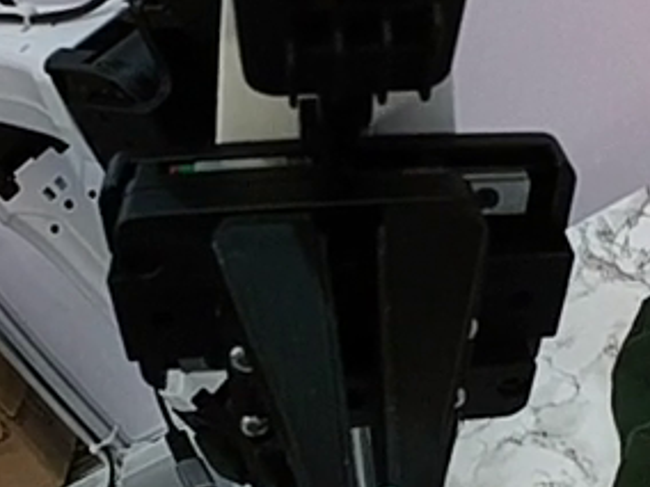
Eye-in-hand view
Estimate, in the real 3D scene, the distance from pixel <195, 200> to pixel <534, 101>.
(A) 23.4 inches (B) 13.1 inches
(A)
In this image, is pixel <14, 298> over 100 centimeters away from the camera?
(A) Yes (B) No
(B)
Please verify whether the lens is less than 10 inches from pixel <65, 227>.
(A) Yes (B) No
(B)
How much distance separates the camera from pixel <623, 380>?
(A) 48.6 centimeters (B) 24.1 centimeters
(A)
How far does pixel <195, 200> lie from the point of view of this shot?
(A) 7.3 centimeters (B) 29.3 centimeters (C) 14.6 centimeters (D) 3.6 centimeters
(C)
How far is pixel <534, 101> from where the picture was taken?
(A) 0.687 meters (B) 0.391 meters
(A)
